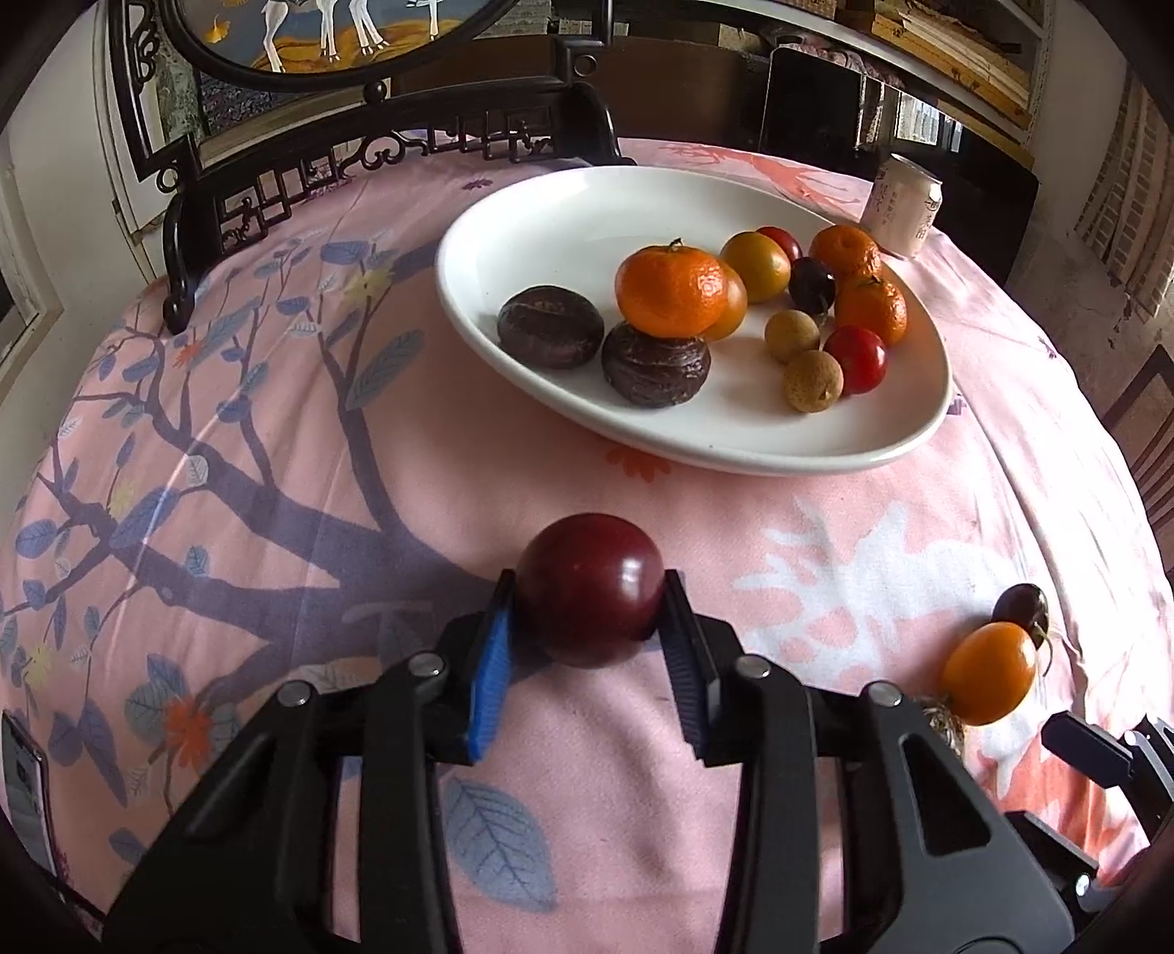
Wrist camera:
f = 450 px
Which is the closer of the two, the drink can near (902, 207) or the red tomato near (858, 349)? the red tomato
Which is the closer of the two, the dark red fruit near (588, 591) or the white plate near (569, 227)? the dark red fruit
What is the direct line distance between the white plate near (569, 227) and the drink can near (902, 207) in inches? 11.7 inches
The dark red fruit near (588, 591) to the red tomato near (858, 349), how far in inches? 5.9 inches
